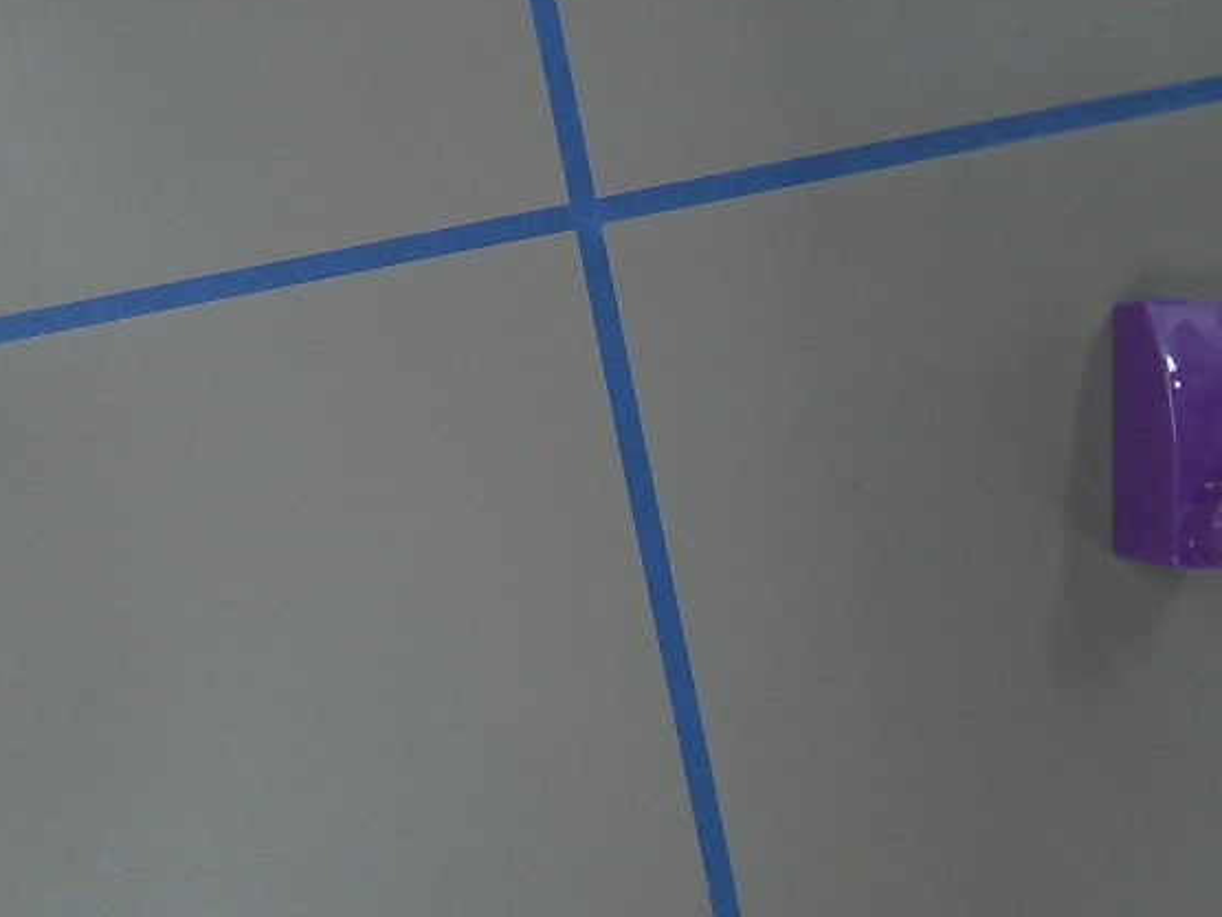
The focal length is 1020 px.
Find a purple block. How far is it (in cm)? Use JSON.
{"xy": [1165, 339], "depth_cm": 36.3}
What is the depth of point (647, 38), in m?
0.391
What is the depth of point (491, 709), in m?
0.383
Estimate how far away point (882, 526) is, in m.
0.384
